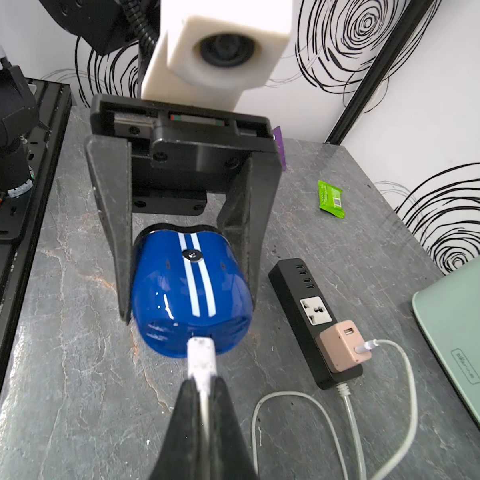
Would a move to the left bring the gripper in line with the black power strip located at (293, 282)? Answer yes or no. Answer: No.
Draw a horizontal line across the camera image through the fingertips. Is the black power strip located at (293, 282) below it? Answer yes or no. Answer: No.
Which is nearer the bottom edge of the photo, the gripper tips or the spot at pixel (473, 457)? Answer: The spot at pixel (473, 457).
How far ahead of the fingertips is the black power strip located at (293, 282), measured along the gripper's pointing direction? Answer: ~249 mm.
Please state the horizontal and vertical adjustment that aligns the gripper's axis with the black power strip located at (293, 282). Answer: Right: 125 mm, down: 131 mm.
